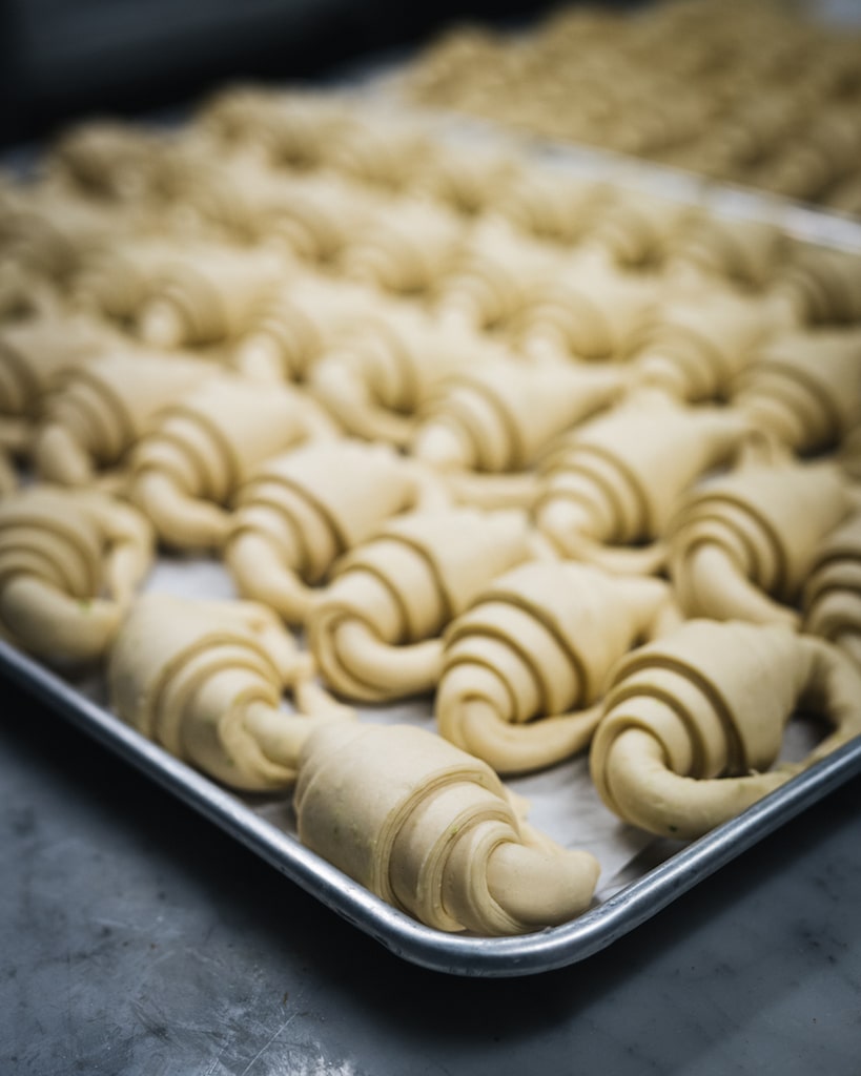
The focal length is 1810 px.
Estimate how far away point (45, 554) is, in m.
0.69
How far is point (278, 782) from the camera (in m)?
0.60
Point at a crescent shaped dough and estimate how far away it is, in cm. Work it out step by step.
Pixel: (434, 832)
Edges: (301, 761), (578, 913)
Apparent size = √((578 − 301)² + (913 − 761)²) = 316 px
True size ≈ 9.5 cm
Distance from the camera = focal length × true size ÷ apparent size = 1810 × 9.5 ÷ 316 = 54.4 cm
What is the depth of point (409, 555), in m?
0.67
